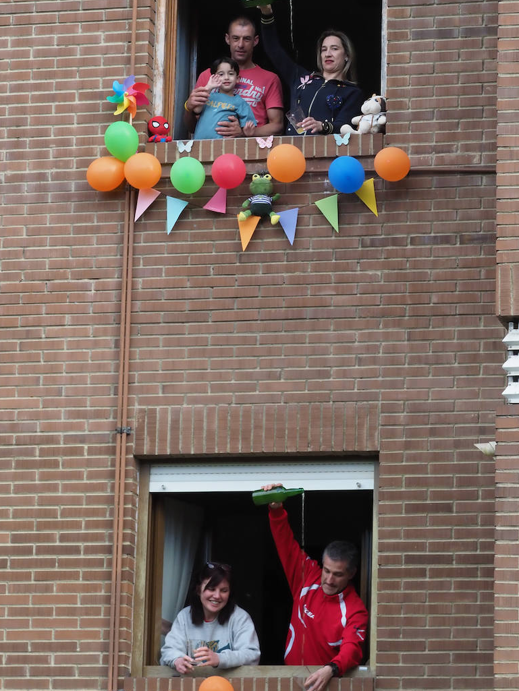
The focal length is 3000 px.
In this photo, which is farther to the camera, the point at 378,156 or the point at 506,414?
the point at 378,156

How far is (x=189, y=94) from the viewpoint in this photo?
21.4 m

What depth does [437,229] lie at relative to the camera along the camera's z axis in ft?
62.6

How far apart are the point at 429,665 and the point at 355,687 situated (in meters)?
0.46

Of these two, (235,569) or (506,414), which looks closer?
(506,414)

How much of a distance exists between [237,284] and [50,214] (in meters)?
1.51

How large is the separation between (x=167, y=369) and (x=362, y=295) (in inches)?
53.7

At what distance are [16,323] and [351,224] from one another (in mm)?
2343

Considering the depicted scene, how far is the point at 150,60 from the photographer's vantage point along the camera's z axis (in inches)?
804

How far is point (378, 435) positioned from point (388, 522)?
58cm

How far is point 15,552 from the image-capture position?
1913 centimetres

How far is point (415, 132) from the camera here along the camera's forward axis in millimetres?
19389

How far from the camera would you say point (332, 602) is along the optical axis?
1853cm

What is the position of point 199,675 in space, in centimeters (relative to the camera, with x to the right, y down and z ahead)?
(-37, 203, 1850)

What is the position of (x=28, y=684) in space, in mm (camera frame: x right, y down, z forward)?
(-1434, 2109, 18668)

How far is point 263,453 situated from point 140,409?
37.0 inches

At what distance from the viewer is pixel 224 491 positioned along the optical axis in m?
19.3

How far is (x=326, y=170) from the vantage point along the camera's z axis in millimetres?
19536

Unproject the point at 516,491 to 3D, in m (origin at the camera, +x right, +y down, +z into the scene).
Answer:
(1.31, 0.74, 15.26)

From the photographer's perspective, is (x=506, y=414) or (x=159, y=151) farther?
(x=159, y=151)

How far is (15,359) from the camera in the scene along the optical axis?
1972 centimetres
